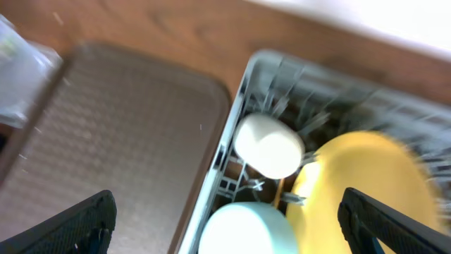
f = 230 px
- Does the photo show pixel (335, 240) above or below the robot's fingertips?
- Below
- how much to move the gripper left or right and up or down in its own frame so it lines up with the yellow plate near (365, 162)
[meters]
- Right 0.161 meters, down 0.074 meters
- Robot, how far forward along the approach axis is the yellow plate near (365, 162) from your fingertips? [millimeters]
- 147 millimeters
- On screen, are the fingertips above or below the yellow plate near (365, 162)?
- Below
